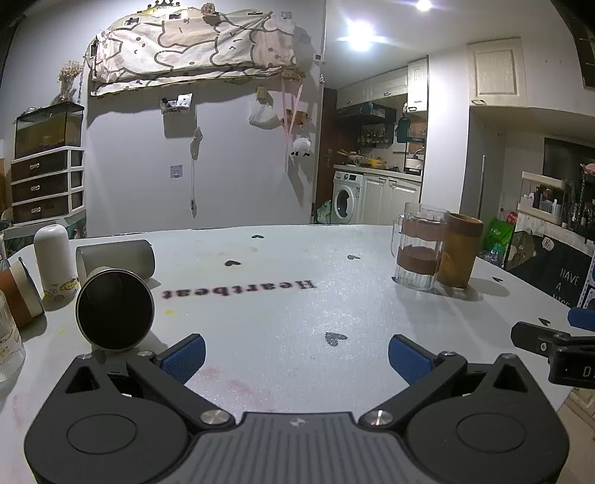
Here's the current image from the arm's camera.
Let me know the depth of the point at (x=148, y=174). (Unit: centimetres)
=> ~106.5 cm
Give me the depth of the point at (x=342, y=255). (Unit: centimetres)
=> ~54.5 cm
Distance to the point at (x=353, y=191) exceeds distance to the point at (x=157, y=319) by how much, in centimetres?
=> ~264.5 cm
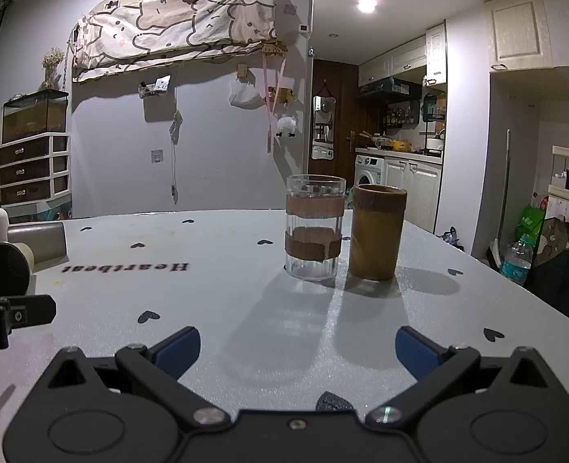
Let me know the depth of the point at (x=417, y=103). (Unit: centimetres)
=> ~274.7 cm
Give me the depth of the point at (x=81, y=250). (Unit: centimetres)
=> ~47.3 cm
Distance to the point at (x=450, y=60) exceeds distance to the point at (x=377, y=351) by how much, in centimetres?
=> ~135.2 cm
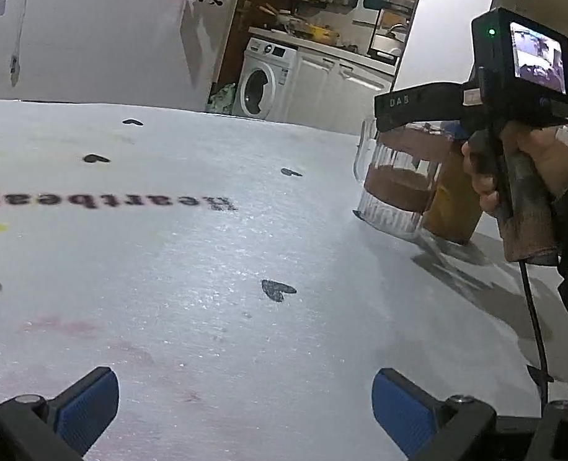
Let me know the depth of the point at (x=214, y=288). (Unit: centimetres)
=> ~28.7 cm
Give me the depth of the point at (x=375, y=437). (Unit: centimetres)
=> ~20.8 cm
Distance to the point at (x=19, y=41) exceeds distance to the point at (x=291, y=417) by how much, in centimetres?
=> ~78.7 cm
